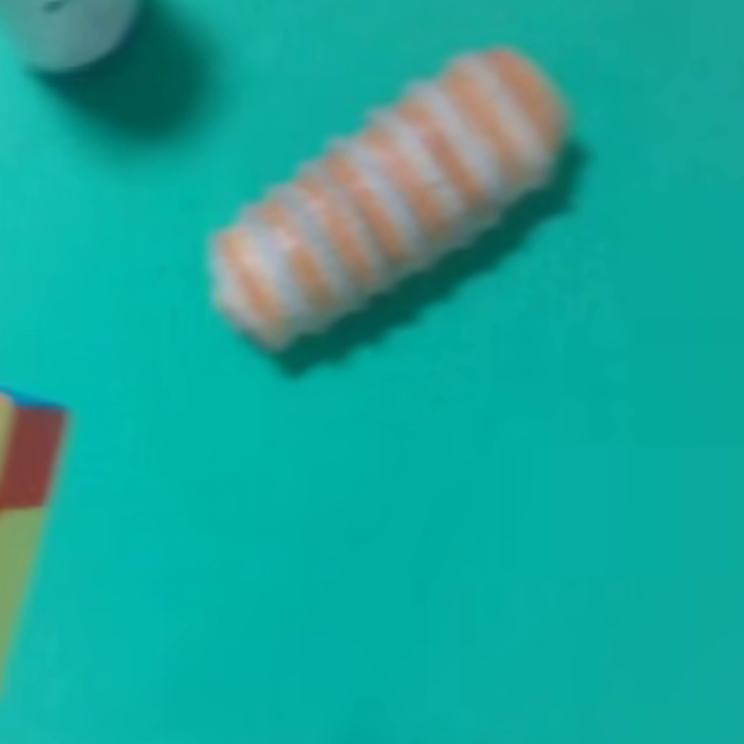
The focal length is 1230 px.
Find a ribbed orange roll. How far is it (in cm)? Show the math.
Pixel: (399, 193)
Opposite edges: (227, 314), (550, 88)
Size in pixels = √((550 − 227)² + (314 − 88)²) = 394 px
True size ≈ 14.8 cm
Depth = focal length × true size ÷ size in pixels = 1230 × 14.8 ÷ 394 = 46.2 cm
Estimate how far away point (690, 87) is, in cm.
49.0
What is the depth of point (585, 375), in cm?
46.8
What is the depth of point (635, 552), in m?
0.447
